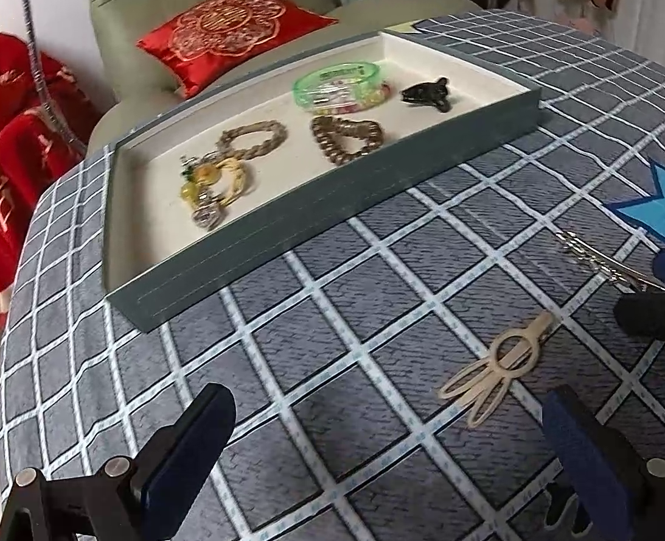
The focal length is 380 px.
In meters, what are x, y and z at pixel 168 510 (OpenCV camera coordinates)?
(-0.040, 0.054, 0.068)

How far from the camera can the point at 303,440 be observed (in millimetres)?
135

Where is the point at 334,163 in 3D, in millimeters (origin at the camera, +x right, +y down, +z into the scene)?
(0, -67, 230)

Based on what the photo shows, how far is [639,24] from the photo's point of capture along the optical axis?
121.0cm

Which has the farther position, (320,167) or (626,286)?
(320,167)

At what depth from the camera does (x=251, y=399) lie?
150 millimetres

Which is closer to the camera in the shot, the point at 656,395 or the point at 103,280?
the point at 656,395

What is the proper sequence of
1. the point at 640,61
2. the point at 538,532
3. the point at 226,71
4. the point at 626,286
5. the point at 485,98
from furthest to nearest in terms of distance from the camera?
the point at 226,71 → the point at 640,61 → the point at 485,98 → the point at 626,286 → the point at 538,532

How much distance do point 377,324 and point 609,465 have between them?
0.112 m

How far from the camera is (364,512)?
0.112 metres

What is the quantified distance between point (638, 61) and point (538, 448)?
48.5cm

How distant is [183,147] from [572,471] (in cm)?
35.4

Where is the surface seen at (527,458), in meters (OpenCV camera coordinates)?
(0.067, 0.068, 0.108)

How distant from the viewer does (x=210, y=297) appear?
0.193 m

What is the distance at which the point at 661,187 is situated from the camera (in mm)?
170

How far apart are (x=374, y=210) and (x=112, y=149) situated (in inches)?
14.36

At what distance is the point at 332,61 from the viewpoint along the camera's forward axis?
1.114 feet

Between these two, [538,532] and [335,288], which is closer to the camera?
[538,532]

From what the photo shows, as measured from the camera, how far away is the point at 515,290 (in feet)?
0.501

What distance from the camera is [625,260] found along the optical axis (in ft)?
0.481

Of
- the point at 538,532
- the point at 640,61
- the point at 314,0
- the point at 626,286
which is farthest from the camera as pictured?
the point at 314,0

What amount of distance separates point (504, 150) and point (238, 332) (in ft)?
0.636

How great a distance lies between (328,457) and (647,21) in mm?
2435
